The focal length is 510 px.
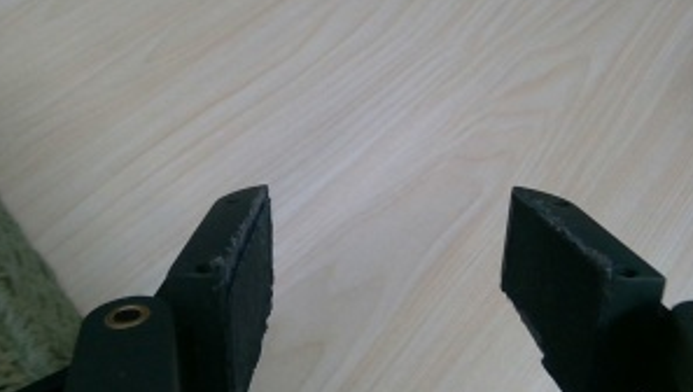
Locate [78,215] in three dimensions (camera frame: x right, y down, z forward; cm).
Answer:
(-13.1, 1.0, 24.5)

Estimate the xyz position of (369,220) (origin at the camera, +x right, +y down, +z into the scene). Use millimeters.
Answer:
(12, 12, 254)

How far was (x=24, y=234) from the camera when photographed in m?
0.238

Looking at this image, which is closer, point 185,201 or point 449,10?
point 185,201

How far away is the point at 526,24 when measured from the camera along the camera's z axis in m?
0.327

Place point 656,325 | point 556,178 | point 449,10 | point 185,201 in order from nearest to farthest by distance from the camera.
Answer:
point 656,325 → point 185,201 → point 556,178 → point 449,10

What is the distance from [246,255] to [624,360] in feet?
0.195

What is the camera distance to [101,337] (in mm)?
64

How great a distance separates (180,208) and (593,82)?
0.251 metres

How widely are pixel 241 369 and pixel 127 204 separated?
19.6 centimetres

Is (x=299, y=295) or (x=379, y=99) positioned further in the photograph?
(x=379, y=99)

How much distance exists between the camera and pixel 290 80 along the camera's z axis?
11.46 inches

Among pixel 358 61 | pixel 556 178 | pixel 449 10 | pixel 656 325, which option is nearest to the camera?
pixel 656 325

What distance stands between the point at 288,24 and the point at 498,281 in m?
0.195

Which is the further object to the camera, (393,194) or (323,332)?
(393,194)

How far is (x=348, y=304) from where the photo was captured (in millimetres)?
233

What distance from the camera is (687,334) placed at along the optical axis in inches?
2.53

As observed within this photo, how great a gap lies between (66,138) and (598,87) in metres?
0.305

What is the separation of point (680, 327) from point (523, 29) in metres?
0.296

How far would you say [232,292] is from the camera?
0.074 metres

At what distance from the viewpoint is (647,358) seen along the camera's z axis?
2.88 inches

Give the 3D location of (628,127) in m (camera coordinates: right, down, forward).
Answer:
(0.163, -0.040, 0.292)

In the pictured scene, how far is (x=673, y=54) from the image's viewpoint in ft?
1.057
